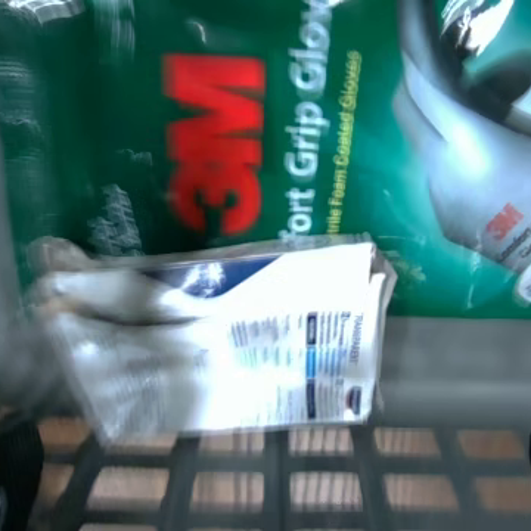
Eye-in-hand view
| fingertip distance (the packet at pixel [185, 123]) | 11 cm. |
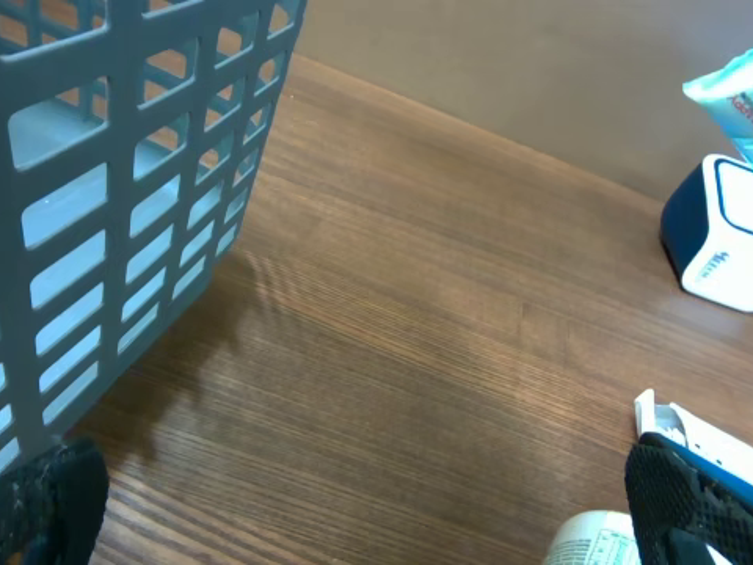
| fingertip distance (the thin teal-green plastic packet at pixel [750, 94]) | 44 cm. |
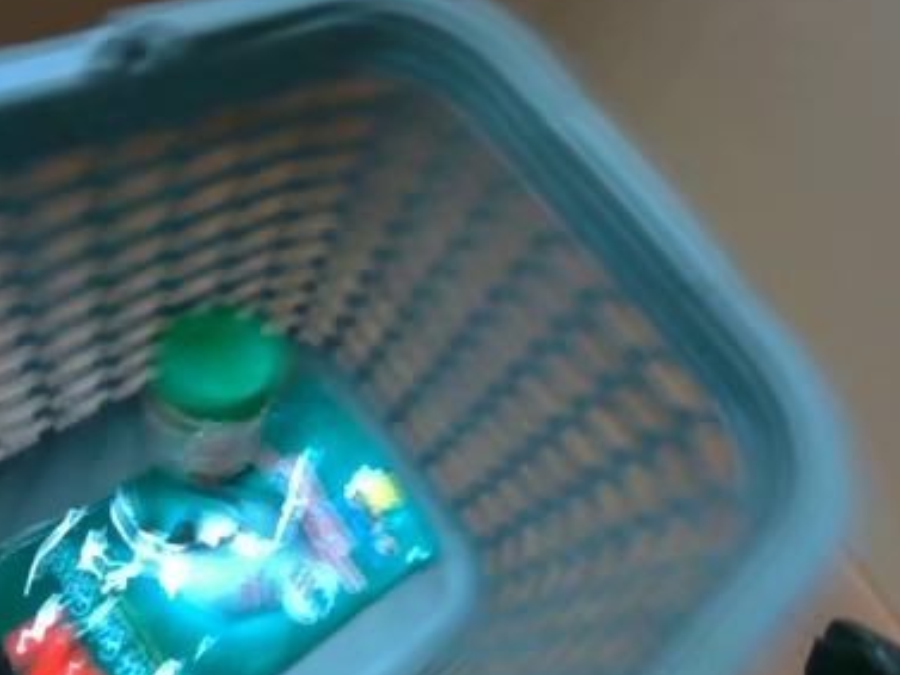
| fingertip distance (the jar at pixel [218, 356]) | 30 cm. |
